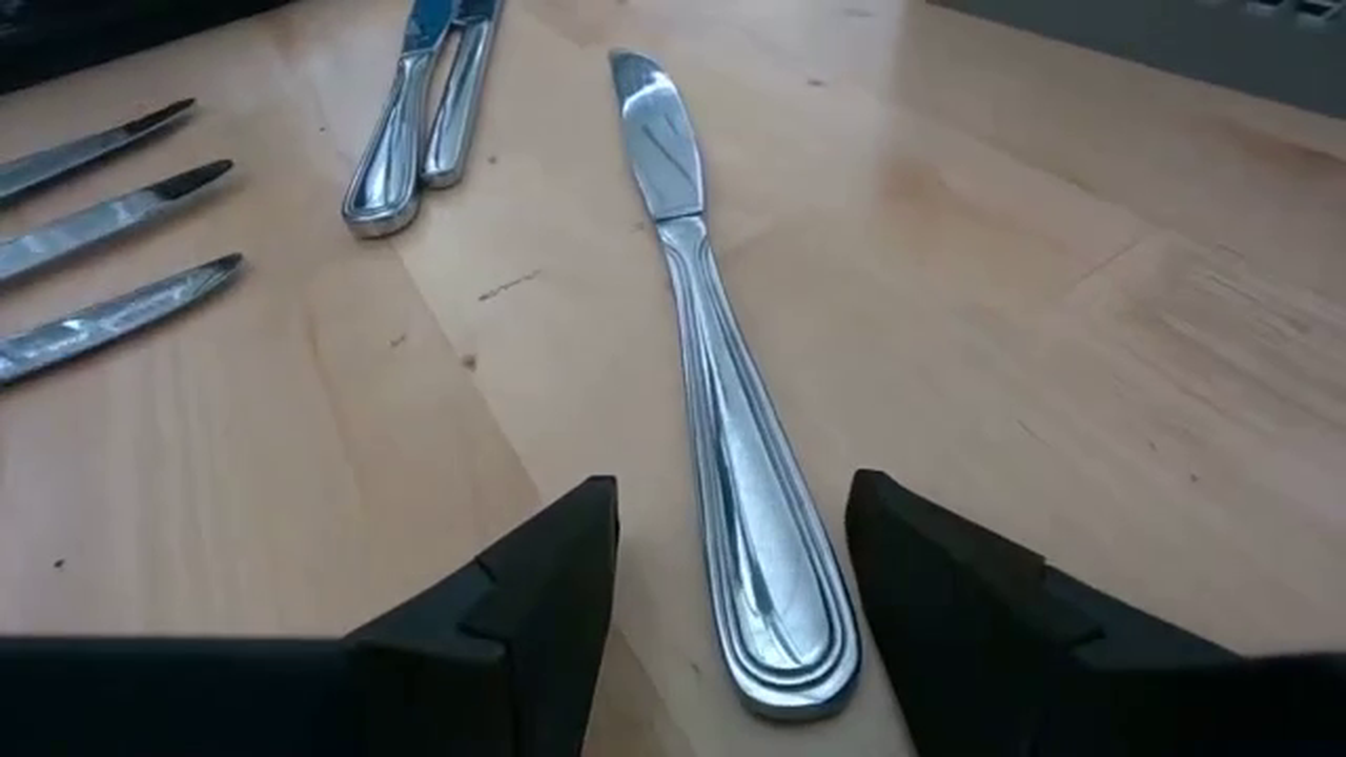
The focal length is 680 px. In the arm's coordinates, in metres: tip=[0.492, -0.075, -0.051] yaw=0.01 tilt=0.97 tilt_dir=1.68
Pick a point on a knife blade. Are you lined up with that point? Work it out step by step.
Knife blade: pixel (129, 211)
Spot straight below the gripper: (740, 503)
Gap right in the image ≈ -0.169 m
Gap up in the image ≈ 0.103 m
Image right, in the arm's axes = (cos(yaw), sin(yaw)) = (cos(0.01), sin(0.01)) = (1.000, 0.010)
Image up, in the arm's axes = (-sin(yaw), cos(yaw)) = (-0.010, 1.000)
Move = gap right × image right + gap up × image up = -0.169 × (1.000, 0.010) + 0.103 × (-0.010, 1.000) = (-0.170, 0.101) m
Target = tip + move = (0.492, -0.075) + (-0.170, 0.101) = (0.322, 0.026) m
Distance to move = √((-0.170)² + 0.101²) = 0.198 m
Lined up (within 0.02 m)? 0.198 ≥ 0.02, so no
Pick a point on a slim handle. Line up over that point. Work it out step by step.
Slim handle: pixel (381, 202)
Spot straight below the gripper: (740, 503)
Gap right in the image ≈ -0.090 m
Gap up in the image ≈ 0.095 m
Image right, in the arm's axes = (cos(yaw), sin(yaw)) = (cos(0.01), sin(0.01)) = (1.000, 0.010)
Image up, in the arm's axes = (-sin(yaw), cos(yaw)) = (-0.010, 1.000)
Move = gap right × image right + gap up × image up = -0.090 × (1.000, 0.010) + 0.095 × (-0.010, 1.000) = (-0.091, 0.094) m
Target = tip + move = (0.492, -0.075) + (-0.091, 0.094) = (0.401, 0.019) m
Distance to move = √((-0.091)² + 0.094²) = 0.131 m
Lined up already (within 0.02 m)? 0.131 ≥ 0.02, so no
